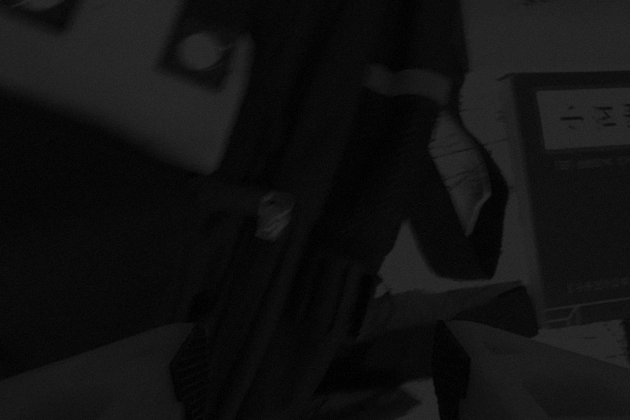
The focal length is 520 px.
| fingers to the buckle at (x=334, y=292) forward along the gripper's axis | 8.5cm |
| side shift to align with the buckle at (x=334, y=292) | Right by 0.6cm |
